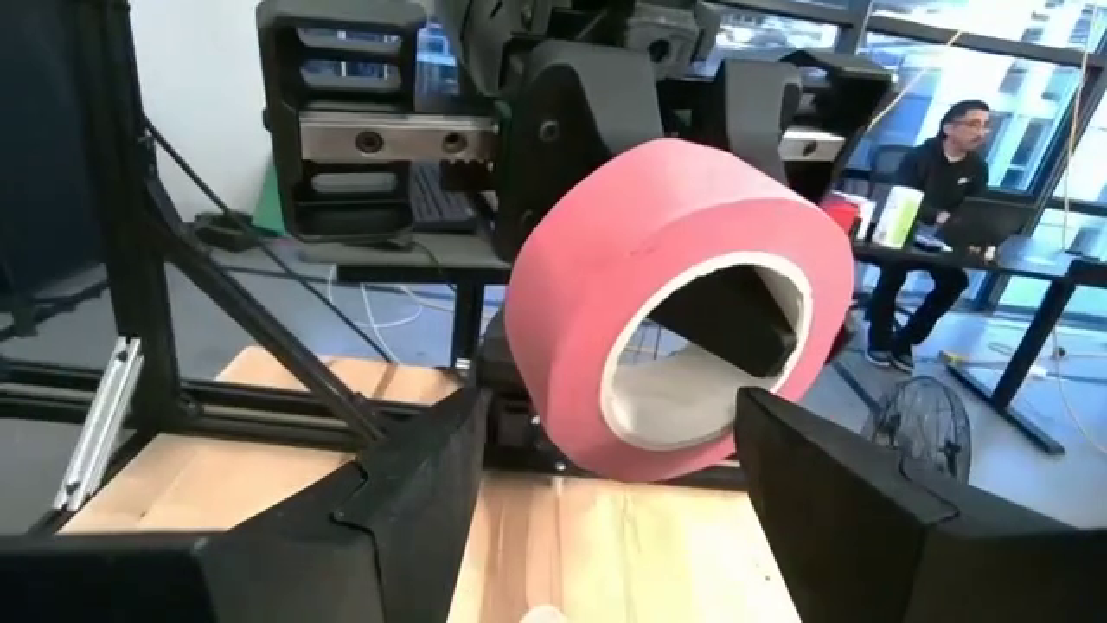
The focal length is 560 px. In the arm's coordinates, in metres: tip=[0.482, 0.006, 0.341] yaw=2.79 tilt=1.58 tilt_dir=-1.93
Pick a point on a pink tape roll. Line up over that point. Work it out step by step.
Pink tape roll: at (678, 213)
Spot straight below the gripper: (619, 405)
Error right in the image ~ 0.000 m
Error up in the image ~ -0.016 m (as if seen from straight overhead; perspective puts the point's pixel above the landing spot)
Image right, in the arm's axes = (cos(yaw), sin(yaw)) = (cos(2.79), sin(2.79)) = (-0.939, 0.344)
Image up, in the arm's axes = (-sin(yaw), cos(yaw)) = (-0.344, -0.939)
Move = error right * image right + error up * image up = 0.000 * (-0.939, 0.344) + (-0.016) * (-0.344, -0.939) = (0.006, 0.015) m
Goal = tip + move = (0.482, 0.006) + (0.006, 0.015) = (0.488, 0.021) m
Distance to move = sqrt(0.006**2 + 0.015**2) = 0.016 m
Lined up before moving (within 0.02 m)? 0.016 < 0.02, so yes
